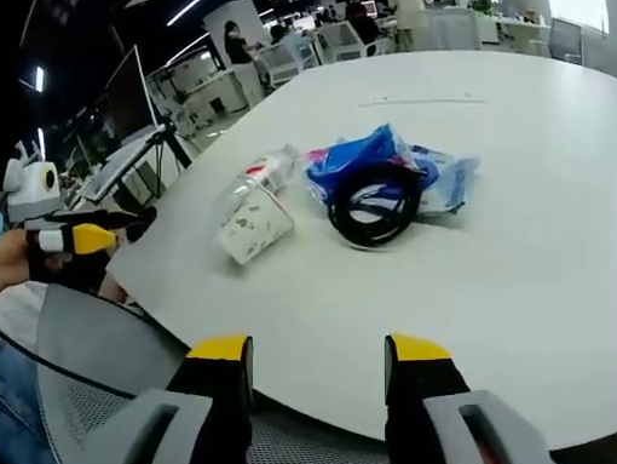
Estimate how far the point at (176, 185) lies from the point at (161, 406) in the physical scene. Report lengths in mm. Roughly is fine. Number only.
659
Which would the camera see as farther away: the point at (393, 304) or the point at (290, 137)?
point at (290, 137)
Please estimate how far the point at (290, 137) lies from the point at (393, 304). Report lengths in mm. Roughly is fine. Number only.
434
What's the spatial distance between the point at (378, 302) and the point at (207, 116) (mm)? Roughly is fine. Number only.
4930
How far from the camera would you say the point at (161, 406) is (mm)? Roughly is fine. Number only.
51
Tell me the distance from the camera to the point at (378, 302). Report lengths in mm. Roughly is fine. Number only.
222
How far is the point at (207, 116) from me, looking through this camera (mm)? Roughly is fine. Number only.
4170
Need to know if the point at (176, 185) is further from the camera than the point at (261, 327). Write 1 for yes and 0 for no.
1
